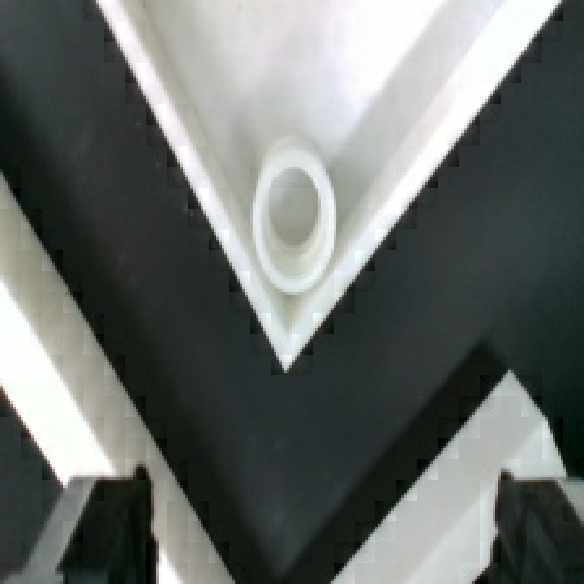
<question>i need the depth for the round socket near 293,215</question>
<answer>0.186 m</answer>
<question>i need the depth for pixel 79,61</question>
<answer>0.172 m</answer>
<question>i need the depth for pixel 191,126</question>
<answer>0.162 m</answer>
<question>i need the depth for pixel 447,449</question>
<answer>0.203 m</answer>
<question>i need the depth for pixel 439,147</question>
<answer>0.155 m</answer>
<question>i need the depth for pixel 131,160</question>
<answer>0.180 m</answer>
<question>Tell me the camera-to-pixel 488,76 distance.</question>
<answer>0.150 m</answer>
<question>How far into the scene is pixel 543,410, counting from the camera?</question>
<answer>0.208 m</answer>
